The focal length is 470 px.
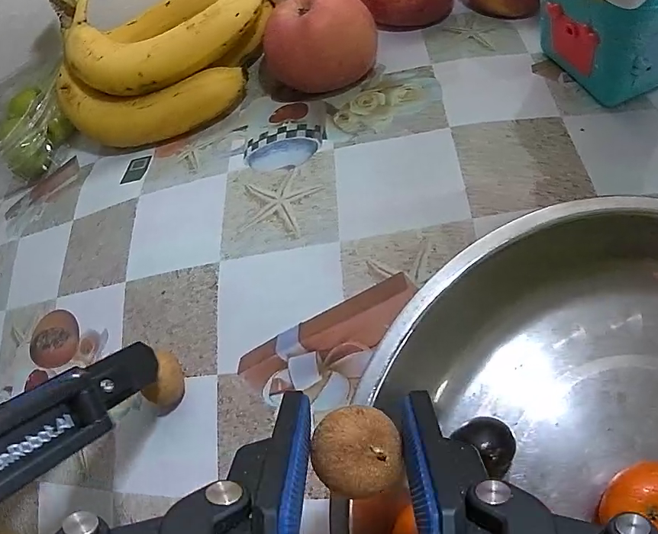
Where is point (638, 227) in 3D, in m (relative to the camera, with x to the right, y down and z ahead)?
(0.131, -0.018, 0.167)

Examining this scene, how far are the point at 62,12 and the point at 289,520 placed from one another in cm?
39.3

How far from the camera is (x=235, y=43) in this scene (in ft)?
0.94

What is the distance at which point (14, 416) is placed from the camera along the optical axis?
101 millimetres

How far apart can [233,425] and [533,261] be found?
0.507ft

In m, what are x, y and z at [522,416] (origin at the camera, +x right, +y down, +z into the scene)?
(0.080, 0.062, 0.175)

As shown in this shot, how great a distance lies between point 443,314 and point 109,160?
290 millimetres

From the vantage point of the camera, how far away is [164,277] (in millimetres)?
259

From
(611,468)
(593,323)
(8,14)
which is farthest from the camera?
(8,14)

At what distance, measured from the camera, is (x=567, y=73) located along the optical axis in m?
0.25

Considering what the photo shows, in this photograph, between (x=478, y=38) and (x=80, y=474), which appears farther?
(x=478, y=38)

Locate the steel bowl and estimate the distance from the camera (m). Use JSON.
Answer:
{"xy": [620, 226], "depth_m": 0.170}

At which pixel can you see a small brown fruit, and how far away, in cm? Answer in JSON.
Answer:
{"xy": [357, 451], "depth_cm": 11.1}

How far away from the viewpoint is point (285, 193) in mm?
260

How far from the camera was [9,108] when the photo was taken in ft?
1.31

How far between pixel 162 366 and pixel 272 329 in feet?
0.19

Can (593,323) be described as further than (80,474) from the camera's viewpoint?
No

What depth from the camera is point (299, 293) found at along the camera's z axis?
23.0cm

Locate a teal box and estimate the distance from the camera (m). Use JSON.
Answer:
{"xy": [613, 43], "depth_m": 0.189}

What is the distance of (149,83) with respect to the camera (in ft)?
0.94
